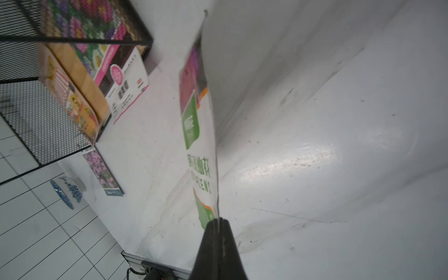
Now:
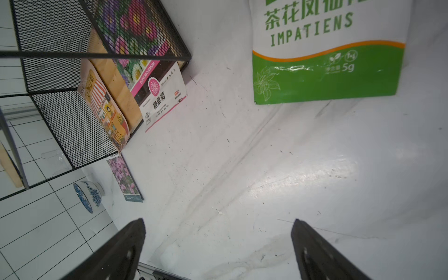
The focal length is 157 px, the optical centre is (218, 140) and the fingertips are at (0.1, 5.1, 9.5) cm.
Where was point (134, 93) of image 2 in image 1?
[98, 82]
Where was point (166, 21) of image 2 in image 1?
[121, 0]
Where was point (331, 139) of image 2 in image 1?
[295, 128]
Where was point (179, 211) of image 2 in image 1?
[159, 204]
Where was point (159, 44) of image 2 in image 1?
[115, 26]
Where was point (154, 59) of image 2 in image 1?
[113, 43]
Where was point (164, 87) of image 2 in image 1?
[127, 75]
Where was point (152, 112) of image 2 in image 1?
[118, 103]
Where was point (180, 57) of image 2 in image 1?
[140, 42]
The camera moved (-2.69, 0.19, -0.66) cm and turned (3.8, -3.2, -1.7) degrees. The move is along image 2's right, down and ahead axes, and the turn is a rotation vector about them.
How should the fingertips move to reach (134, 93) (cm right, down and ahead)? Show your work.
Same point in image 1: (98, 82)
Lens distortion: small
Without the rotation = (98, 82) rotated by (-3.8, 3.2, 1.7) degrees = (115, 92)
Shift in x = 115 − 134 = -19 px
Pixels from centre = 115 − 218 = -103 px
Depth = (focal length × move right − pixels from centre × move ahead) / shift = (157 × (-2.69) − (-103) × (-0.66)) / (-19) = (-422.33 − 67.98) / (-19) = -490.31 / (-19) = 25.8 cm
Right of the camera ≈ -13.8 cm
Down from the camera ≈ -7.1 cm
Offset = (right, down, depth) − fingertips = (-13.8, -7.1, 25.8) − (0.1, 5.1, 9.5) = (-13.9, -12.2, 16.3) cm
If I closed now, would that point be between the fingertips? no
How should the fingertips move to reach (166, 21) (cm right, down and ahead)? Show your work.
Same point in image 1: (121, 0)
Lens distortion: small
Without the rotation = (121, 0) rotated by (-3.8, 3.2, 1.7) degrees = (141, 19)
Shift in x = 141 − 166 = -25 px
Pixels from centre = 141 − 218 = -77 px
Depth = (focal length × move right − pixels from centre × move ahead) / shift = (157 × (-2.69) − (-77) × (-0.66)) / (-25) = (-422.33 − 50.82) / (-25) = -473.15 / (-25) = 18.9 cm
Right of the camera ≈ -6.4 cm
Down from the camera ≈ -13.4 cm
Offset = (right, down, depth) − fingertips = (-6.4, -13.4, 18.9) − (0.1, 5.1, 9.5) = (-6.5, -18.5, 9.4) cm
If I closed now, would that point be between the fingertips? no
